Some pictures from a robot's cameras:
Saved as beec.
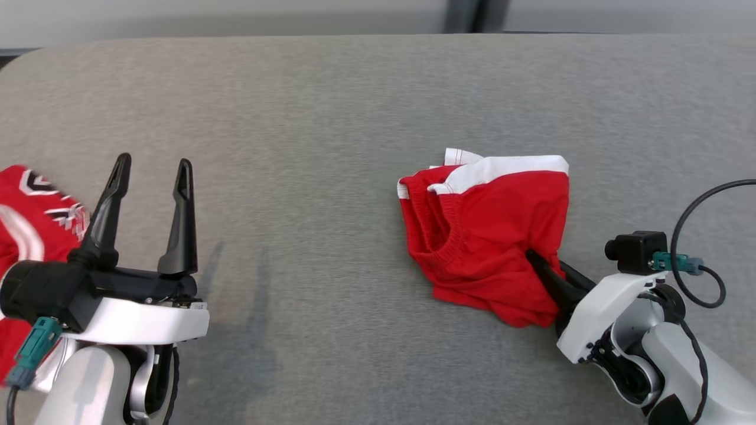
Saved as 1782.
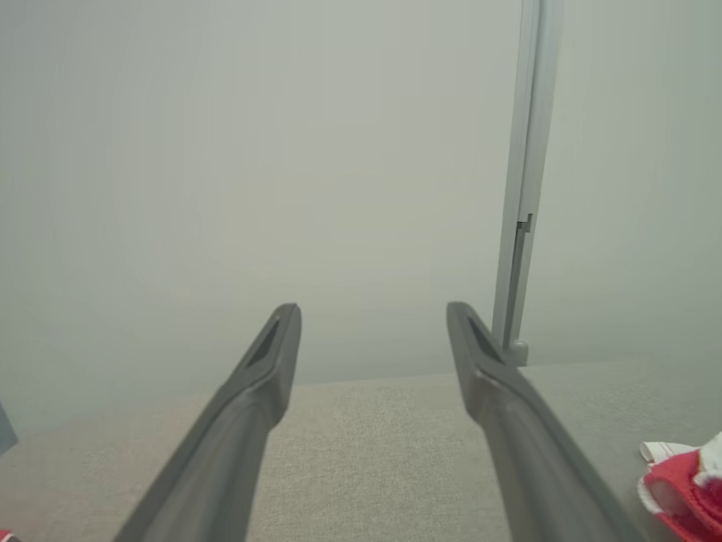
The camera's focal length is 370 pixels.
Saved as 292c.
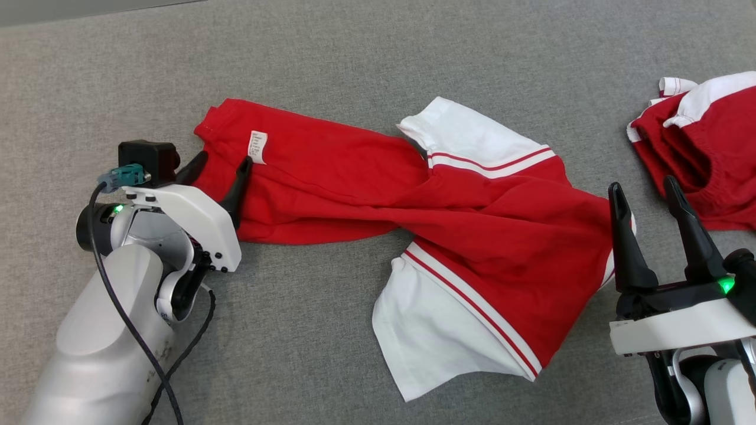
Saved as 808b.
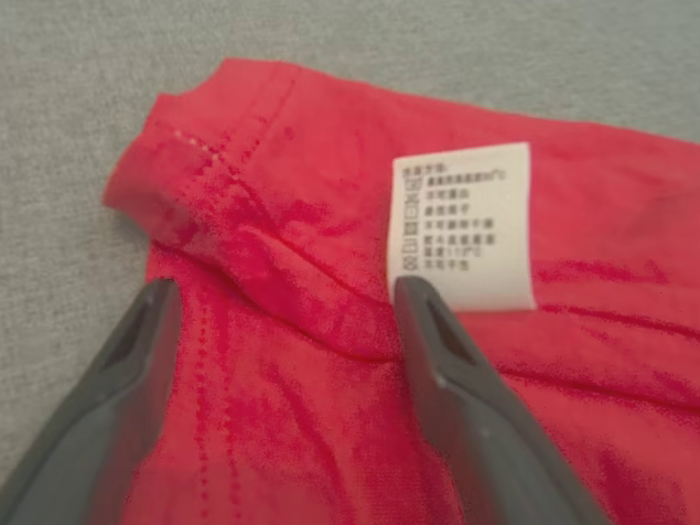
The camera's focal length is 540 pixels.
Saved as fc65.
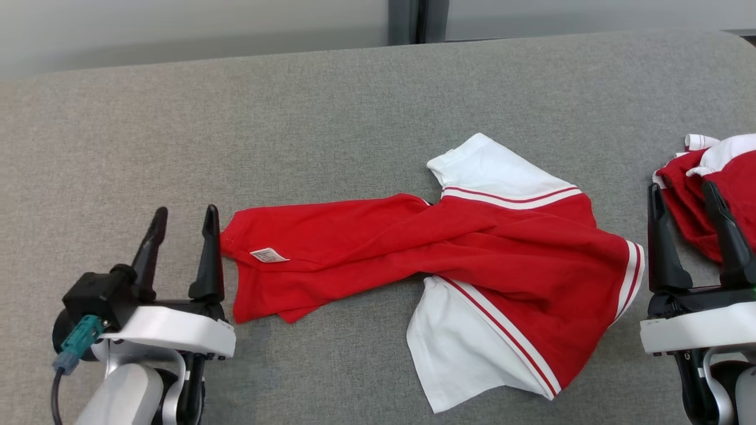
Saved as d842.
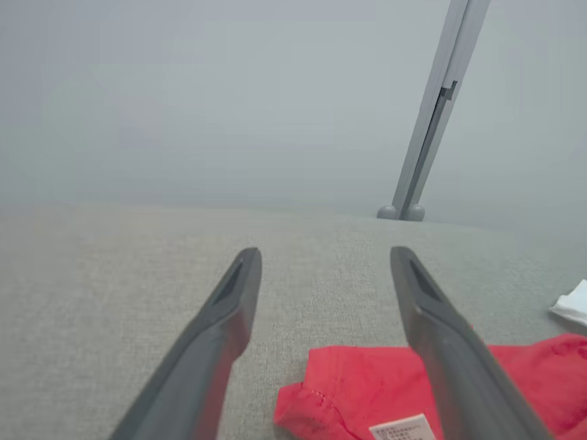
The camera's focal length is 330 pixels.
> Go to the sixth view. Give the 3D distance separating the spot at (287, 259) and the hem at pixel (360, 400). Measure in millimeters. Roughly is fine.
About 153 millimetres, straight-line.
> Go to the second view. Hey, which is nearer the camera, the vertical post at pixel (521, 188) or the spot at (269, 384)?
The nearer one is the spot at (269, 384).
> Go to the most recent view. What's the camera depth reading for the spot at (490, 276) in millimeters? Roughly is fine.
It's 301 millimetres away.
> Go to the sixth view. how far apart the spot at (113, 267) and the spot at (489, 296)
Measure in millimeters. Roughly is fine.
I get 320 millimetres.
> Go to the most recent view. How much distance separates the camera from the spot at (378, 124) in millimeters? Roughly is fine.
That's 613 millimetres.
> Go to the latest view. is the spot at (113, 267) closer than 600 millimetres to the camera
yes
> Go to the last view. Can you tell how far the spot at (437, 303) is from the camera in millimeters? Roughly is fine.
Estimated at 75 millimetres.
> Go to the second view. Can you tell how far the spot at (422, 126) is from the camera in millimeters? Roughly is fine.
About 599 millimetres from the camera.
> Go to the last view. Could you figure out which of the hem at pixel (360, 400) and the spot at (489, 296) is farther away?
The spot at (489, 296) is deeper.
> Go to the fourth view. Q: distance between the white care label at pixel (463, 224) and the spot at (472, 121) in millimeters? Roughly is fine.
About 48 millimetres.
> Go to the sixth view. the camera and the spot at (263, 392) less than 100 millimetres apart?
no
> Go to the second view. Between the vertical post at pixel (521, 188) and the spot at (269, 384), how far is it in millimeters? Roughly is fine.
Straight line: 671 millimetres.
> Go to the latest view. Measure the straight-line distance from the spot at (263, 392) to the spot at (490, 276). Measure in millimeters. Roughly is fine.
I get 243 millimetres.
